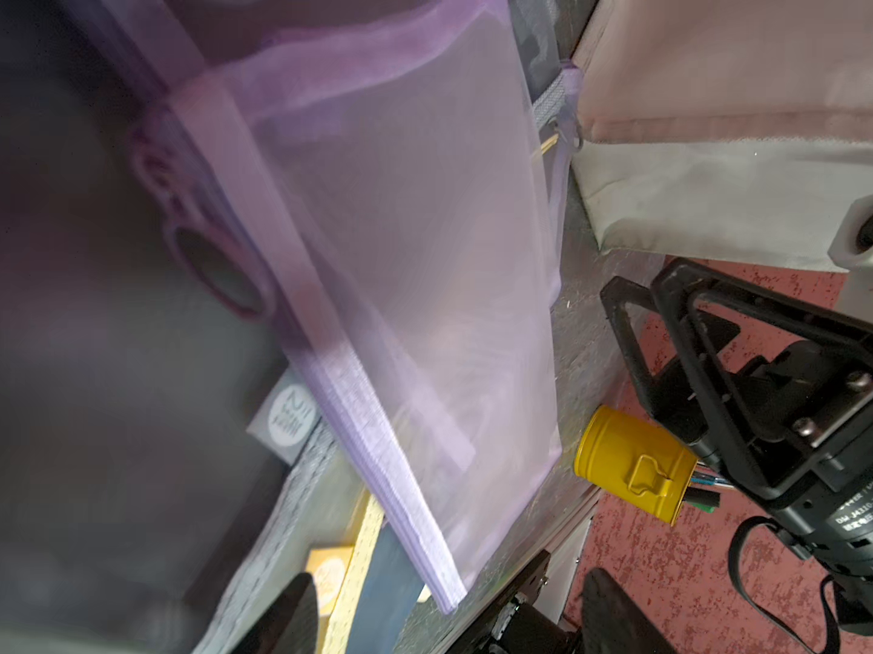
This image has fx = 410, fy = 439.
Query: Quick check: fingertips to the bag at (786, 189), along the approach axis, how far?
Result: approx. 18.7 centimeters
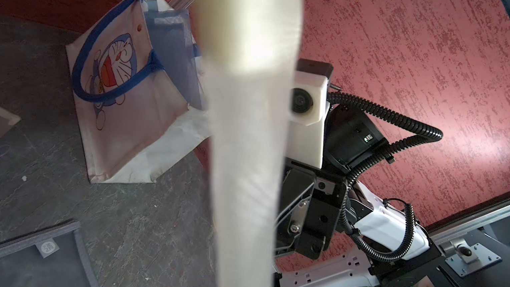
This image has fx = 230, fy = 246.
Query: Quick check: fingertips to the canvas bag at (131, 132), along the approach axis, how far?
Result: approx. 29.2 centimeters
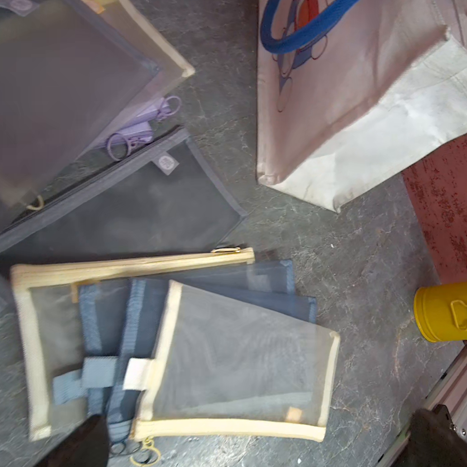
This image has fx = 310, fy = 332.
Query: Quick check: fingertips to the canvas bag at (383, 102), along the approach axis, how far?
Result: approx. 24.4 centimeters
